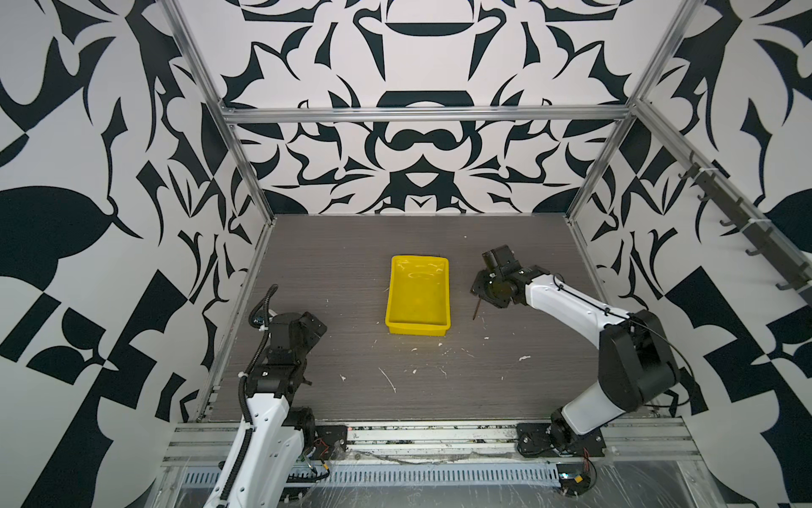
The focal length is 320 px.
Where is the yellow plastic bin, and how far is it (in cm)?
(417, 304), 99.2 cm
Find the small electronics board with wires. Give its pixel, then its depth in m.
(574, 477), 0.714 m
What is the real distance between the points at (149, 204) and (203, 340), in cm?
40.7
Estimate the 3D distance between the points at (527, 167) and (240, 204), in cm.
100.2
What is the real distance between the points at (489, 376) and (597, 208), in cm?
71.3
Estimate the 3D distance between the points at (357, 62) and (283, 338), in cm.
72.3
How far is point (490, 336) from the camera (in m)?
0.926
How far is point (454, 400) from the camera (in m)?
0.821
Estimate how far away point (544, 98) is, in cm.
93.9
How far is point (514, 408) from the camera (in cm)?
80.5
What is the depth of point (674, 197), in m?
0.806
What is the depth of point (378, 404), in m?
0.809
